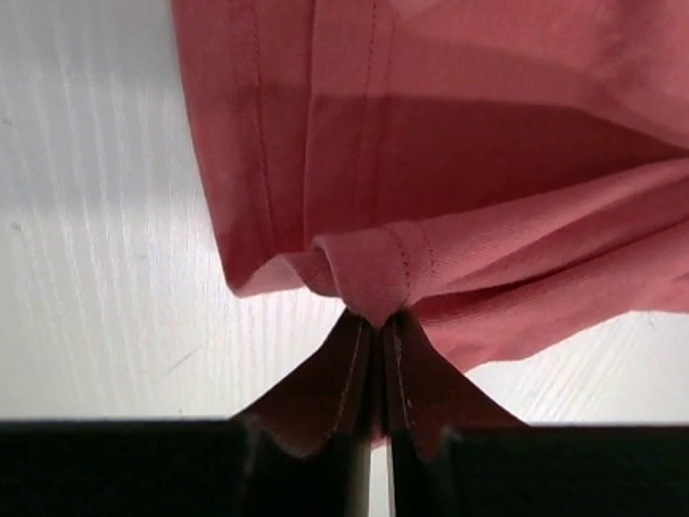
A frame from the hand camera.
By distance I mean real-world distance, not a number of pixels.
<question>Checking: how far is the point at (307, 427) from the point at (134, 444)? Reply in plain English.</question>
<answer>The estimated distance from the point at (134, 444) to the point at (307, 427) is 0.041 m.</answer>
<question>What depth does the camera see the point at (616, 320) at? Reply in plain English.</question>
<answer>The depth of the point at (616, 320) is 0.249 m.</answer>
<question>Work out how far the point at (500, 136) is from the point at (616, 320). Reply in plain English.</question>
<answer>The 3D distance between the point at (500, 136) and the point at (616, 320) comes to 0.117 m.</answer>
